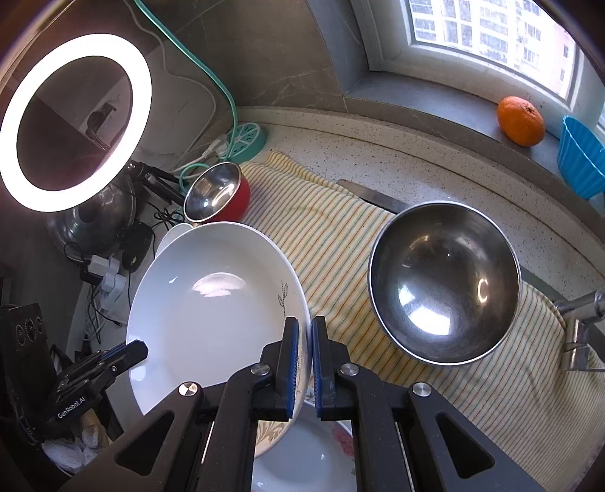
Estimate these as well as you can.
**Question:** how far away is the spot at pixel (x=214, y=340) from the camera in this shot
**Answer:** 16.9 cm from the camera.

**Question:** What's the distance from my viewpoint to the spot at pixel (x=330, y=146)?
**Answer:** The depth is 38.7 cm.

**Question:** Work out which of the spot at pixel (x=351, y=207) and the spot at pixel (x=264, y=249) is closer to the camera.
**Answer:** The spot at pixel (x=264, y=249) sits closer.

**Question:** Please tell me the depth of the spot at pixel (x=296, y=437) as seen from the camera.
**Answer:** That's 21.1 cm.

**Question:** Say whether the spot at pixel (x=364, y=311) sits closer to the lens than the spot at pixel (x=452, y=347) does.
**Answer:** No.

